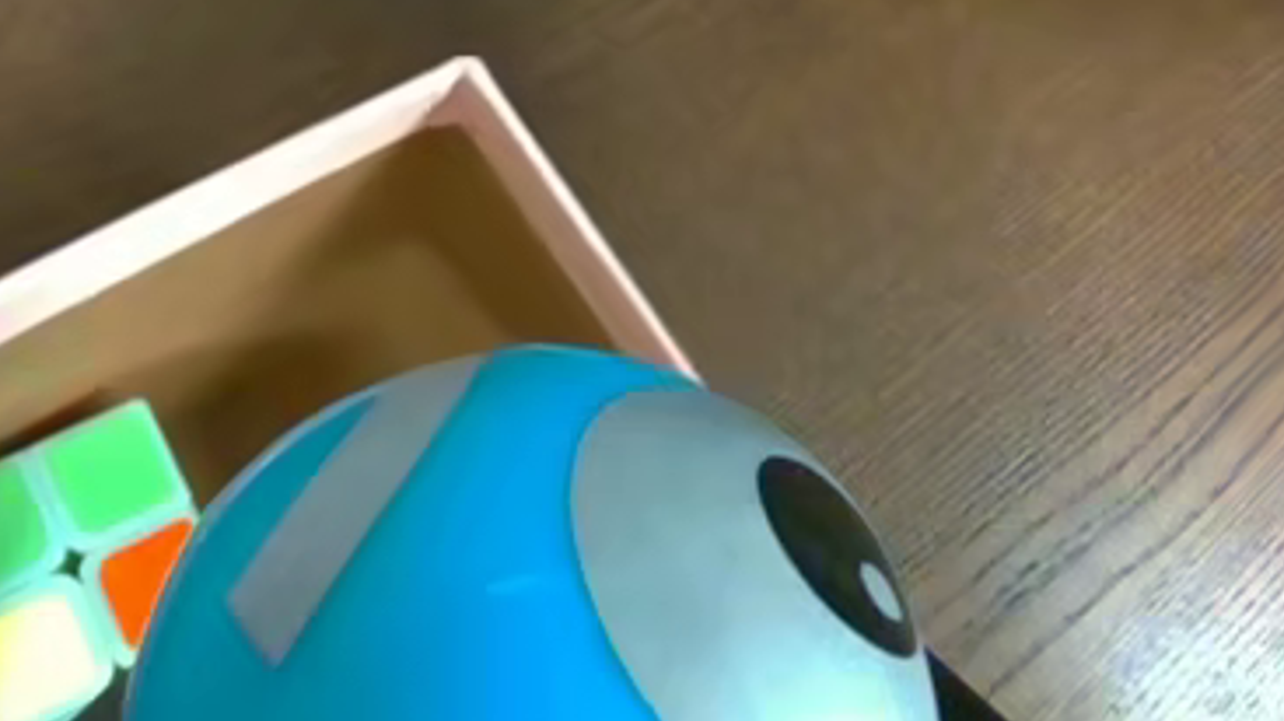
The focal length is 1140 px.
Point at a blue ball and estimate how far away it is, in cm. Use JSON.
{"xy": [530, 638], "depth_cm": 5.7}
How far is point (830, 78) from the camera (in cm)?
29.9
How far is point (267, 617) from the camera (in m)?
0.062
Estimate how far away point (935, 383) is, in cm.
27.3
